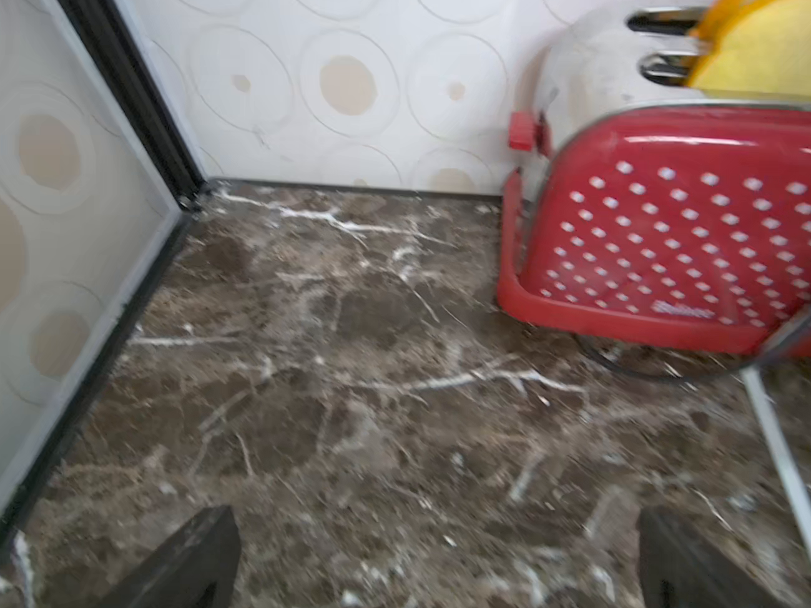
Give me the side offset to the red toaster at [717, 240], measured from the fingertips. 0.182 metres to the right
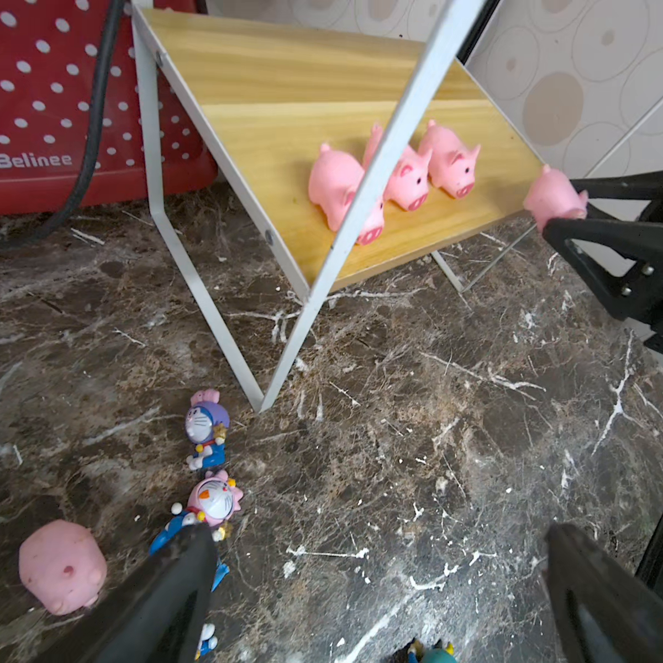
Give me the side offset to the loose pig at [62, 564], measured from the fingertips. 0.169 metres to the left
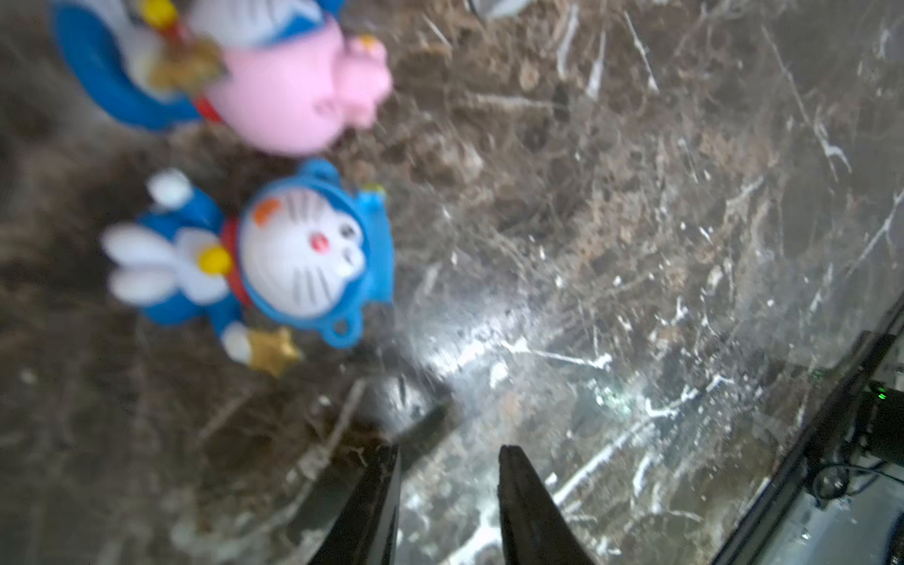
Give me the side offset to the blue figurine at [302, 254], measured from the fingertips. 0.027 metres to the left
